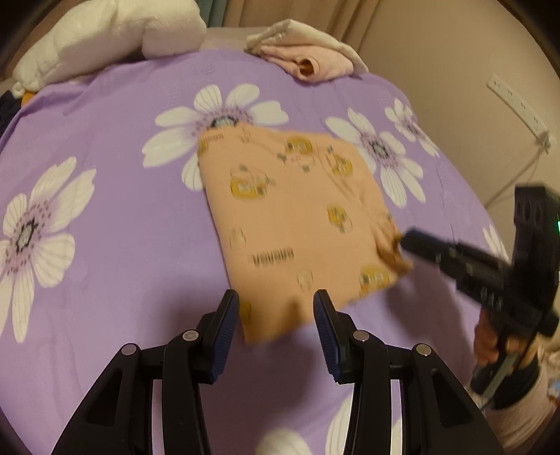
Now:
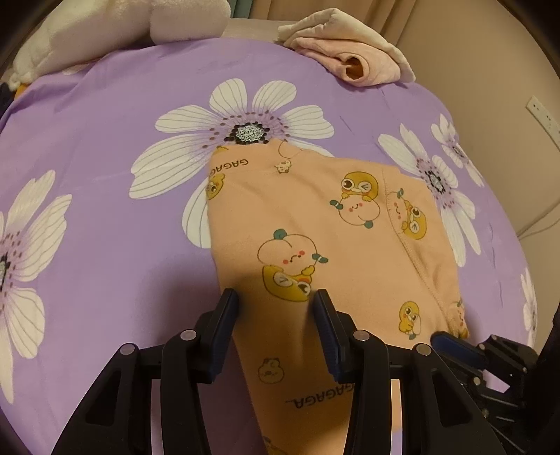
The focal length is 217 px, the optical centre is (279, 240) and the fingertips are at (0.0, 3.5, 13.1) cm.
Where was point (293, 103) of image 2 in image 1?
[257, 100]
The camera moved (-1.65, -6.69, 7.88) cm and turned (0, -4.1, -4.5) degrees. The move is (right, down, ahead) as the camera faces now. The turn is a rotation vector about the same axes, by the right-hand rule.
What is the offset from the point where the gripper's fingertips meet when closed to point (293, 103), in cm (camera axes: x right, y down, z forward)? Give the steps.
Same point in image 1: (257, 100)
Lens distortion: too large to triangulate
Depth ≈ 26.5 cm
Right of the camera ≈ 2.1 cm
Down from the camera ≈ -19.7 cm
Offset = (right, down, depth) - fingertips = (2.1, -19.7, 26.5) - (0.0, 3.5, 13.1) = (2.1, -23.2, 13.4) cm
Between the fingers? no
